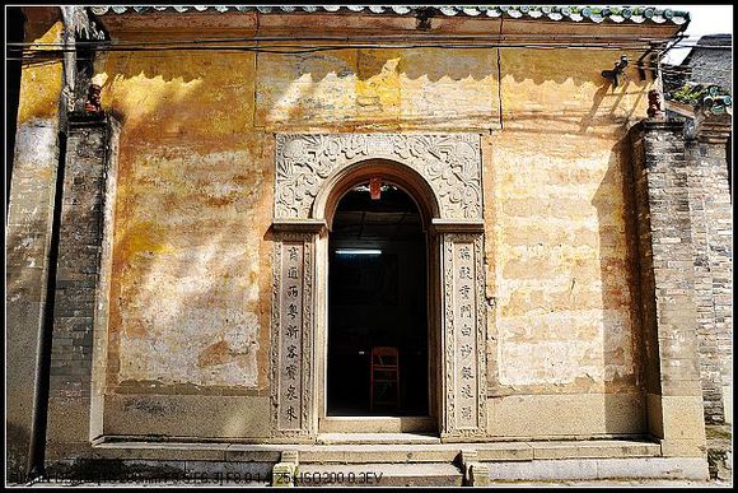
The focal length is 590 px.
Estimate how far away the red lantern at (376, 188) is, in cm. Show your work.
Opposite edges: (375, 176), (375, 200)
Real size ≈ 31.7 cm
Size in pixels = 200 - 176 = 24 px
Depth = focal length × real size / size in pixels = 590 × 31.7 / 24 = 779.3 cm
